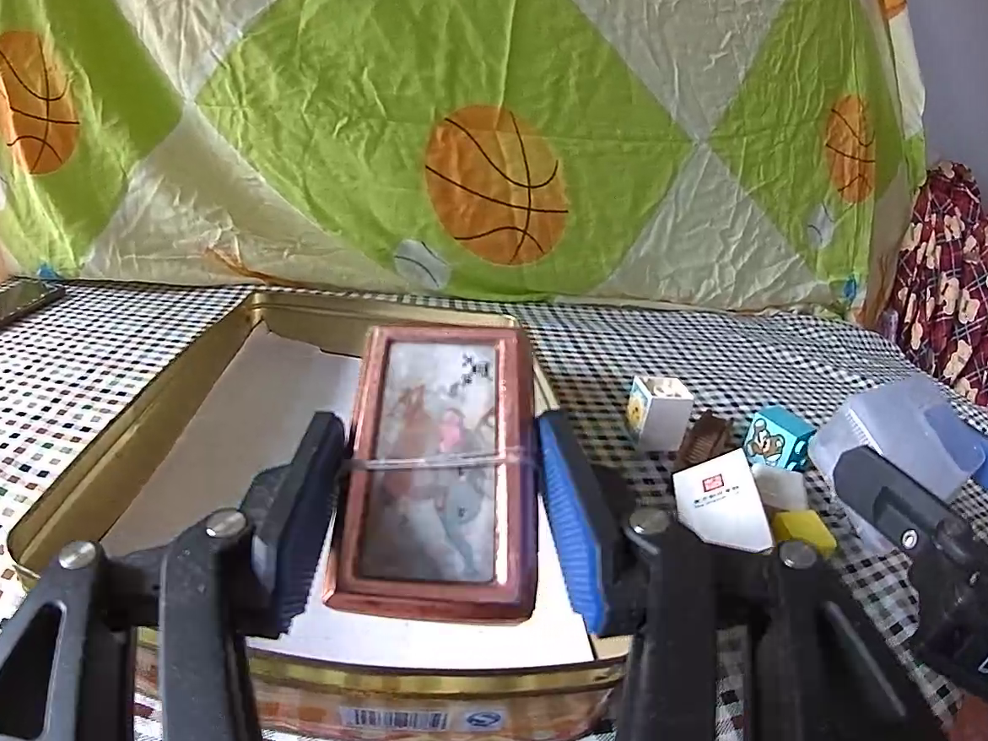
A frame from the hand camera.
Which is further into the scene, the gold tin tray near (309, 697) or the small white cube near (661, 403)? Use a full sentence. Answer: Comparing how far the gold tin tray near (309, 697) and the small white cube near (661, 403) are from the camera, the farther is the small white cube.
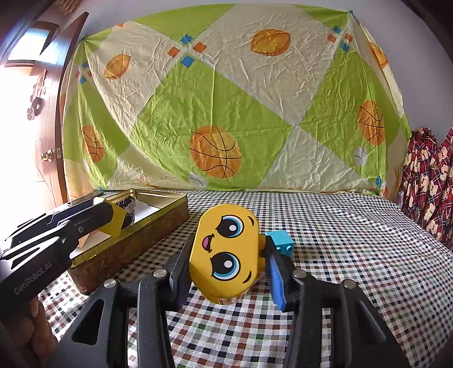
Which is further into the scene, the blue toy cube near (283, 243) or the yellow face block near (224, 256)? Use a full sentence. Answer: Comparing how far the blue toy cube near (283, 243) and the yellow face block near (224, 256) are from the camera, the farther is the blue toy cube.
